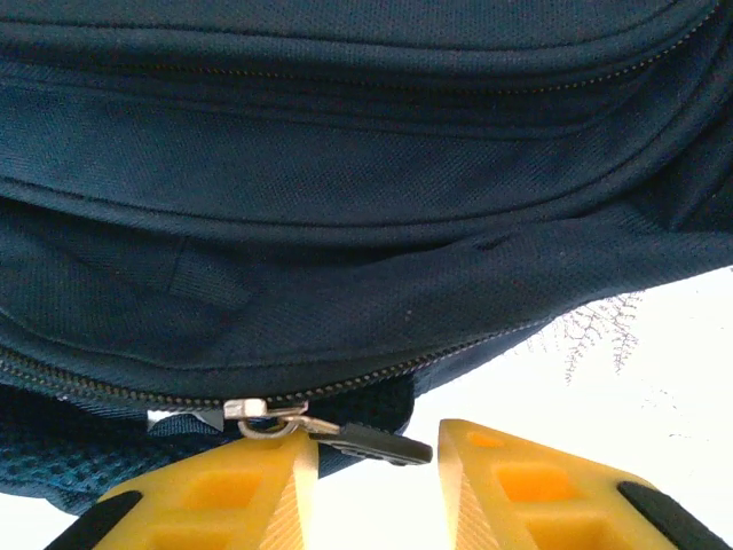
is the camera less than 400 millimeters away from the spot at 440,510 Yes
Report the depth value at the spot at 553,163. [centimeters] 10.4 centimeters
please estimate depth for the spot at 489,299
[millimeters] 86 millimeters
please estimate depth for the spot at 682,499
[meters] 0.172 meters
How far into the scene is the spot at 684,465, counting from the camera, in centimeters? 17.1 centimeters
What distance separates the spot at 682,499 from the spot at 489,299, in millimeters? 155 millimeters
